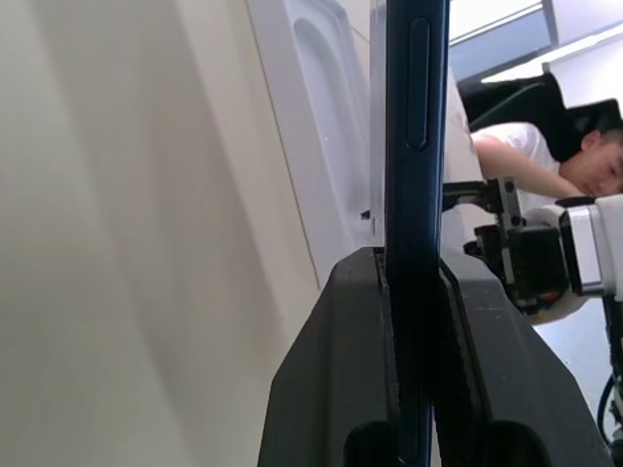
Less than 17 centimeters from the camera: is that where the phone located at [419, 56] is? (yes/no)
Yes
What's the z-distance of the person located at [593, 162] from the camera (cm)? A rough figure will do.
119
Where along the depth axis is the surface at [587, 158], counting from the camera (cm)? A rough figure will do.
120
Find how much deeper the surface at [171, 252] is than the surface at [465, 334] in this image. (in cm) A rough figure will do.
9
If I'm looking through this camera, how far away is the surface at [269, 422] (cm)? A rough figure will do.
6
Camera-to-surface at [32, 35] range (cm)? A rough figure will do.
13
the surface at [141, 51] further than 11 centimeters from cam
(yes/no)
Yes
How far does the camera sit from the surface at [206, 337] (cm)? A rough figure will do.
16
